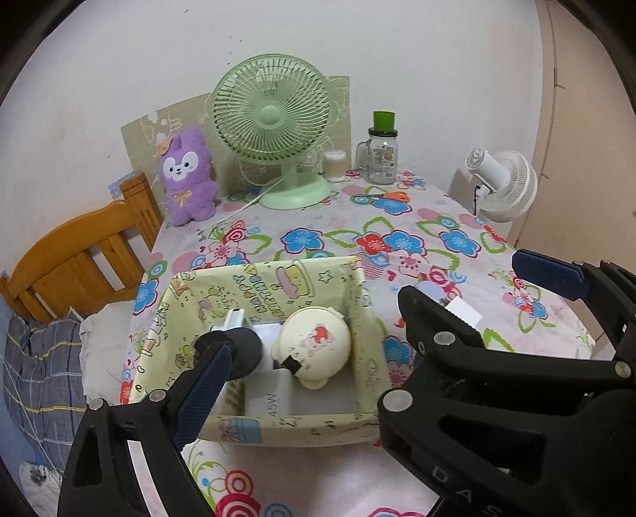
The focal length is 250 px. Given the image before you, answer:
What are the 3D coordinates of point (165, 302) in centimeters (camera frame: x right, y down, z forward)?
(-15.1, 2.3, 20.4)

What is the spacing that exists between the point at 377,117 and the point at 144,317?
61.3 cm

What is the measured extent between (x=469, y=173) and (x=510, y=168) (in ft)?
0.704

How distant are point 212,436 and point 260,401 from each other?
0.075 m

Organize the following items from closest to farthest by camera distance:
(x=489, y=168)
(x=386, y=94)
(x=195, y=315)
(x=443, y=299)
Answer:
1. (x=195, y=315)
2. (x=443, y=299)
3. (x=386, y=94)
4. (x=489, y=168)

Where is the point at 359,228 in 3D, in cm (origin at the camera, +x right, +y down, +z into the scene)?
(7.0, -9.0, 43.5)

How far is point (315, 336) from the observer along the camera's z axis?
232mm

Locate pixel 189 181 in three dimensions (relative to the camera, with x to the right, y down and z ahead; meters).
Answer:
(-0.286, -0.211, 0.447)

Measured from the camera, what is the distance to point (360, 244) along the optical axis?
15.72 inches

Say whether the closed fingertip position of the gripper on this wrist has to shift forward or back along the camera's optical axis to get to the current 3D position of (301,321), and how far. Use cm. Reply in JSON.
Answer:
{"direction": "forward", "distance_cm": 11.1}

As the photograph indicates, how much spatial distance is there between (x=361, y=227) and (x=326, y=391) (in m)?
0.302

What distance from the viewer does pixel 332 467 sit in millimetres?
175

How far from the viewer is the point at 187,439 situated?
0.063m

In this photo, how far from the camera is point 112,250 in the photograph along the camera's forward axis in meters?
0.516

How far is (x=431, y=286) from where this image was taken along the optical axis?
1.034ft

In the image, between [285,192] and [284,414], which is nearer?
[284,414]

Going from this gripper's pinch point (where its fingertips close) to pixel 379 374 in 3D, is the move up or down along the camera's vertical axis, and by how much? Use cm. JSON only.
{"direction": "down", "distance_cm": 2.8}

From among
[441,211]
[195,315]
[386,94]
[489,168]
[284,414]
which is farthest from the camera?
[489,168]

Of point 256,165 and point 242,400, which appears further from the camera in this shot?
point 256,165

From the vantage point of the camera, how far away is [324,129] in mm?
384

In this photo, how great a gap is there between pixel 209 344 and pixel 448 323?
195 mm

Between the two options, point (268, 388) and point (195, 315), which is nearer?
point (268, 388)

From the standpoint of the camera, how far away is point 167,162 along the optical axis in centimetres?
42.8

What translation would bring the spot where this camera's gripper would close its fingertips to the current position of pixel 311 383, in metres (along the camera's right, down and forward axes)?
(-0.009, 0.066, 0.089)

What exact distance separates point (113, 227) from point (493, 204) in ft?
3.897

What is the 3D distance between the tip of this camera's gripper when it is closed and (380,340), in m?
0.057

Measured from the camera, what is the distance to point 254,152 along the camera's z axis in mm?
385
